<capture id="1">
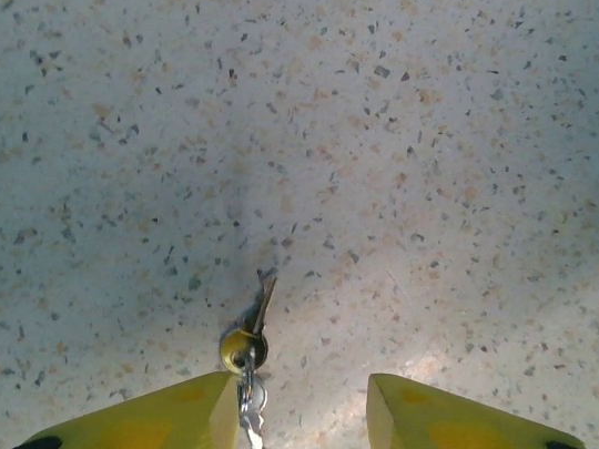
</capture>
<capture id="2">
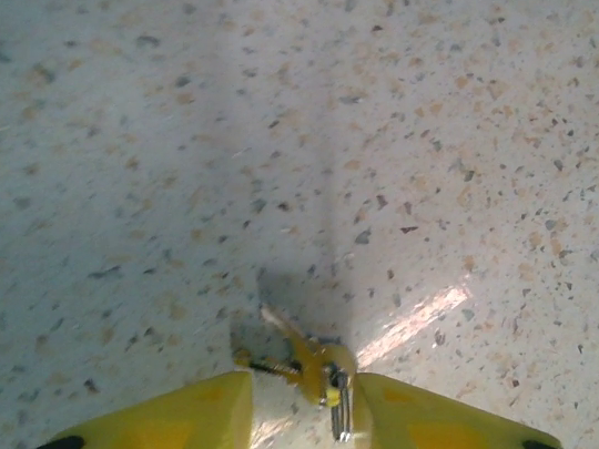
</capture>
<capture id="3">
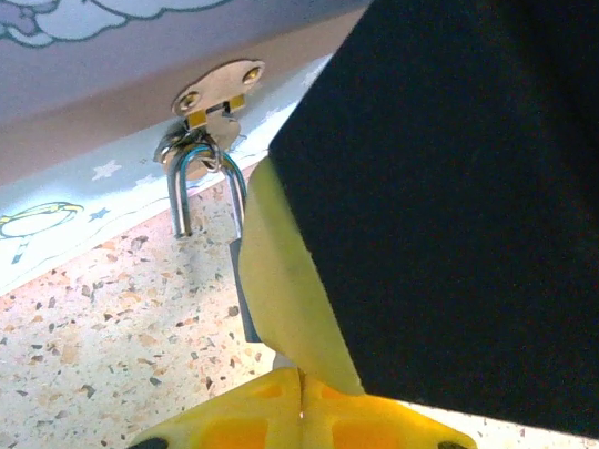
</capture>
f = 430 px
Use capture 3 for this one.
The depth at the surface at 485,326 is 0.043 m.
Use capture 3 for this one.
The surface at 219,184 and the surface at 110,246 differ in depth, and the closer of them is the surface at 110,246.
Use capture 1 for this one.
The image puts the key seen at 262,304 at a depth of 0.127 m.
